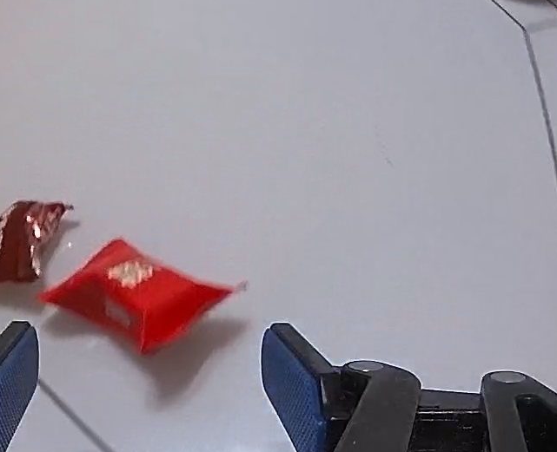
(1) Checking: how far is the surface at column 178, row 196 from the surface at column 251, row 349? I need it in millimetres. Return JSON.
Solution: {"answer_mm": 85}
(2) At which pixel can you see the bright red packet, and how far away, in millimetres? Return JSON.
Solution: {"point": [139, 293], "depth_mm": 221}
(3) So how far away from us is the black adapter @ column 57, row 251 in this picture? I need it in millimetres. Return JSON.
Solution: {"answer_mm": null}
